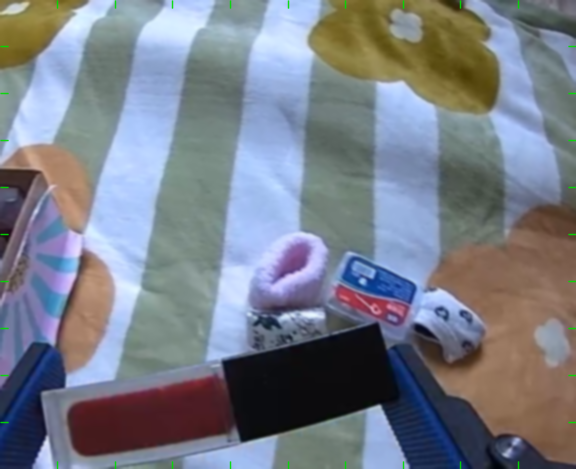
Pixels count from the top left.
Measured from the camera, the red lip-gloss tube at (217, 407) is 9.7 cm away.
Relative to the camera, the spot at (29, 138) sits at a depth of 45.7 cm.
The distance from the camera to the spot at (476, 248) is 43.0 cm.
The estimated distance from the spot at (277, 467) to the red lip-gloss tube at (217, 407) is 27.6 cm.
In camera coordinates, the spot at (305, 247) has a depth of 38.7 cm.
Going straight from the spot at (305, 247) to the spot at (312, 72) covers 20.6 cm.
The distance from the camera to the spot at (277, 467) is 33.2 cm.
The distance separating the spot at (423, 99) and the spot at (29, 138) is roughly 44.1 cm.
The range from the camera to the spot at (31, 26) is 51.0 cm.
